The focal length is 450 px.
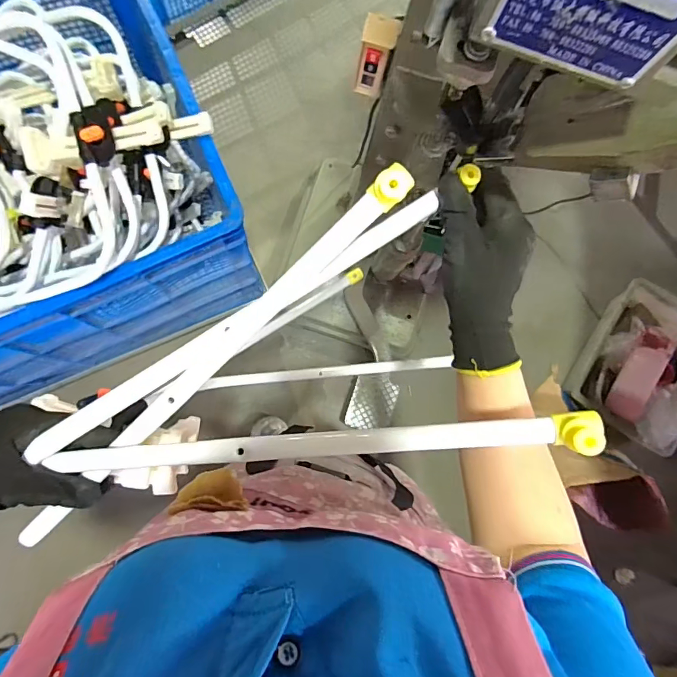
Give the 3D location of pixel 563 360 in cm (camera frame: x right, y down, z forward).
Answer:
(77.8, 7.6, 155.1)

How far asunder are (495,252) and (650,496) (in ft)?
4.066

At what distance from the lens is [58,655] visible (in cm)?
18.5

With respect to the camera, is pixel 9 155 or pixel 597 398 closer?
pixel 9 155

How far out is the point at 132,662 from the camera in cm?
17.5

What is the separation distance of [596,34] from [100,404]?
353 millimetres

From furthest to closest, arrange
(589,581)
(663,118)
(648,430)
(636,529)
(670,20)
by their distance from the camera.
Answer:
(648,430) → (636,529) → (589,581) → (663,118) → (670,20)

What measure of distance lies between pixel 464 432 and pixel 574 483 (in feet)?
3.319

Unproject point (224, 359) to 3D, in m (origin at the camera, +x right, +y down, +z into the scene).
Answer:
(-0.084, 0.016, 0.329)

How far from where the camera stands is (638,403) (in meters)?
1.413

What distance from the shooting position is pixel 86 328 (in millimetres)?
945

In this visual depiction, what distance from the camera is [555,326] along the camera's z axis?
155.1cm

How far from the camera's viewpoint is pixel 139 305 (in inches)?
38.33

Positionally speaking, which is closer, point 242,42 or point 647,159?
point 647,159

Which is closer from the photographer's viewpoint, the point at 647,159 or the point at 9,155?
the point at 647,159

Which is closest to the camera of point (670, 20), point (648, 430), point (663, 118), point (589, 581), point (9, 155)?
point (670, 20)

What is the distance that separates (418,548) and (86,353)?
3.671 ft

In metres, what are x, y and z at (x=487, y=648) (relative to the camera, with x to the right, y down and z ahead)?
(0.063, 0.132, 0.188)

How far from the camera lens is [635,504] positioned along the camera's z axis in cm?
123.8

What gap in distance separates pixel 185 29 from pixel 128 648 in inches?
71.05

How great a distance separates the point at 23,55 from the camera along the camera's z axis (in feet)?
2.288

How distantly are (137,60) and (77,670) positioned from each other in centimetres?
129.2

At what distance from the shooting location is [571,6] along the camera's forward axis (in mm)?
174
